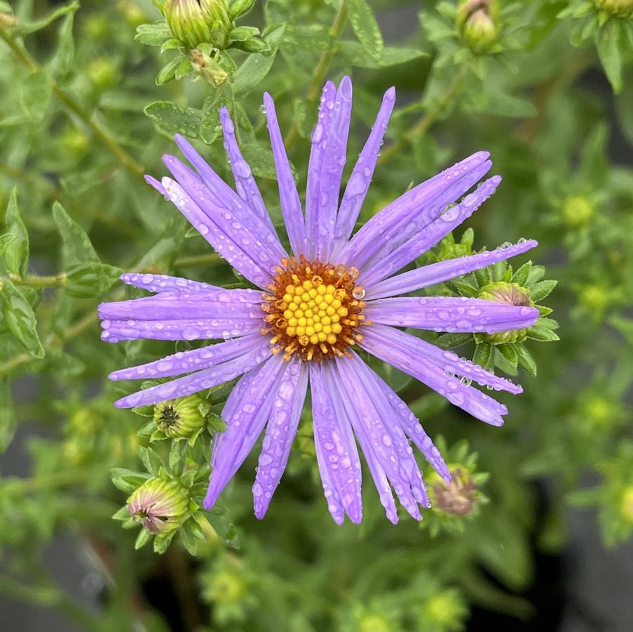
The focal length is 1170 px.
(1) Would you say the purple aster flower is wider than 1 inch?
Solution: Yep.
